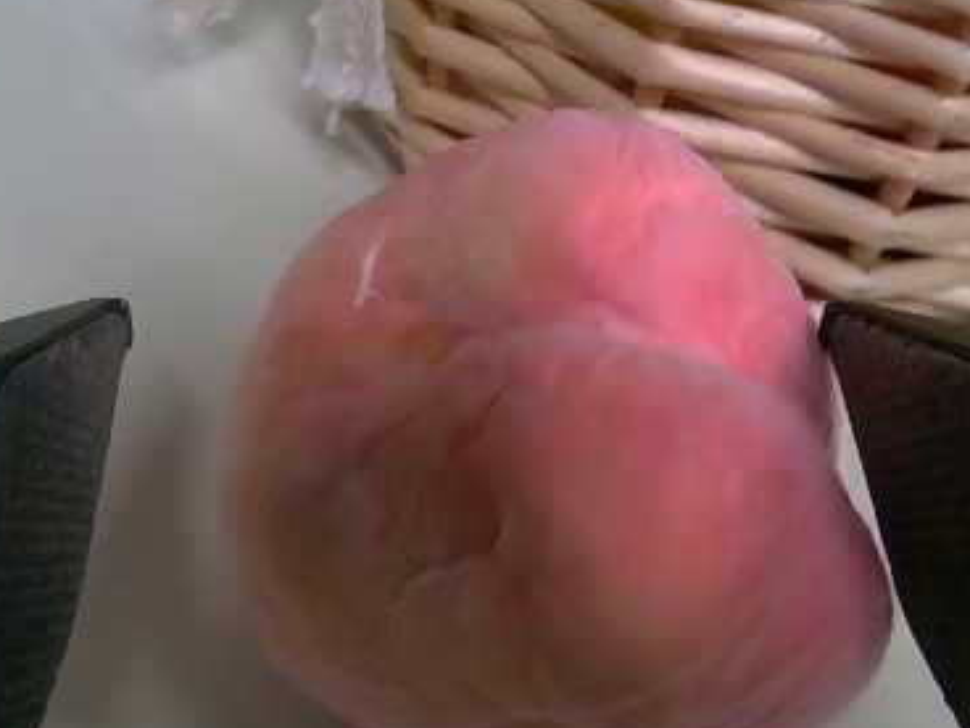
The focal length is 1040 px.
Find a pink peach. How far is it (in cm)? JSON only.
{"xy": [554, 444], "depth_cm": 7.2}
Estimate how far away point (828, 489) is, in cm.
7.5
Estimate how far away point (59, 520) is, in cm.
8.8
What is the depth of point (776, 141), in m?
0.138
